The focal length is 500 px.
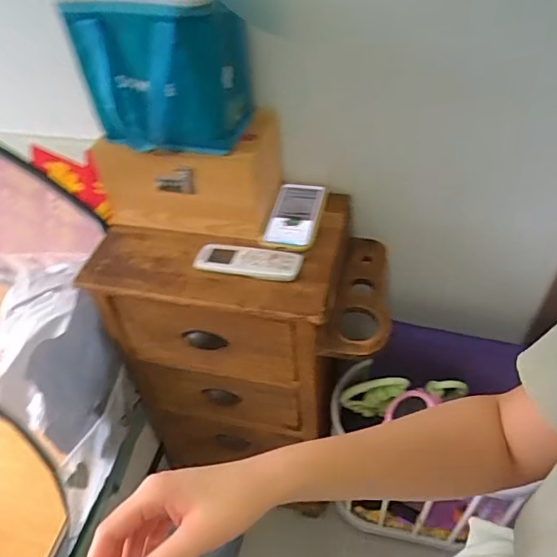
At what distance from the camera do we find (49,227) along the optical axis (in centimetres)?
112.2

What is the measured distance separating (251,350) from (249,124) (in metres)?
0.36

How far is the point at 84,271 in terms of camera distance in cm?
79.1

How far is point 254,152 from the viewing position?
74.6cm

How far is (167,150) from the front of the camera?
734mm

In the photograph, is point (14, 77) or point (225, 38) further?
point (14, 77)

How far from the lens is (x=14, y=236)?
1.12 meters

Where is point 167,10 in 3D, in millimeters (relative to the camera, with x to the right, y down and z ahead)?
(-129, -311, 582)

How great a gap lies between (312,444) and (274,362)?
0.46 m

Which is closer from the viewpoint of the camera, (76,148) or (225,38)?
(225,38)

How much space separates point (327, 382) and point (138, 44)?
78.0cm

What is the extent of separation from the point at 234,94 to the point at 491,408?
1.807 ft

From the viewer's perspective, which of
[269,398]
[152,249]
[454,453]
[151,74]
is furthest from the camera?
[269,398]

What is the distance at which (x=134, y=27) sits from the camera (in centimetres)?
60.8

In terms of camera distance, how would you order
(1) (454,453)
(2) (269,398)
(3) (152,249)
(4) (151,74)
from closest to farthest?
(1) (454,453)
(4) (151,74)
(3) (152,249)
(2) (269,398)

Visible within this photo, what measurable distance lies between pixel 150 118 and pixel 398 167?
385 mm

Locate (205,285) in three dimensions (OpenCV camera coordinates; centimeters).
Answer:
(-10.9, 1.1, 75.2)

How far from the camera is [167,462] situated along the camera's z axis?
4.079 ft

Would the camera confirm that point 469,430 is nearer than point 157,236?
Yes

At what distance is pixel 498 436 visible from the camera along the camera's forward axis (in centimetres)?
37.7

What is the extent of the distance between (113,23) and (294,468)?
0.56 m

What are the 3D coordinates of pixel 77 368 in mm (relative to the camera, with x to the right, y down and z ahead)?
(-338, 151, 841)

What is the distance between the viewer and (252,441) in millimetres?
1061
